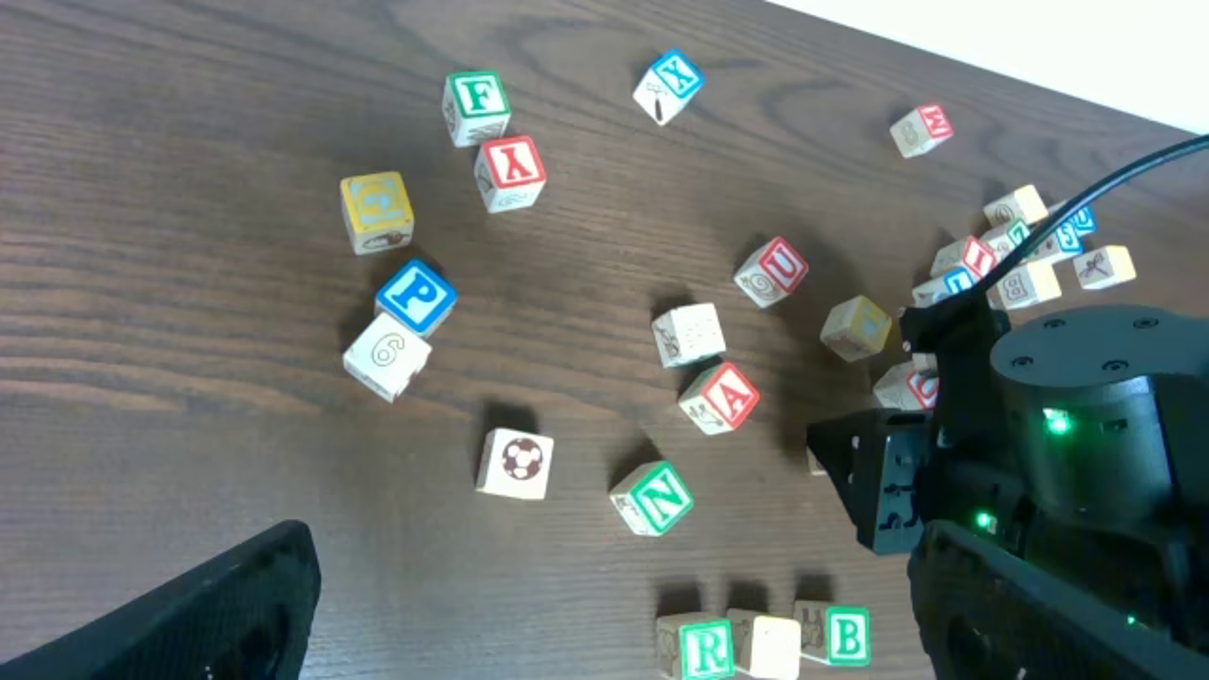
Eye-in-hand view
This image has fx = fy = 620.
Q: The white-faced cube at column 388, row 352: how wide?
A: around 1.2 inches
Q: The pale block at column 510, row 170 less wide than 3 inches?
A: yes
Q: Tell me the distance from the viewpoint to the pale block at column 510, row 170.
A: around 13.6 inches
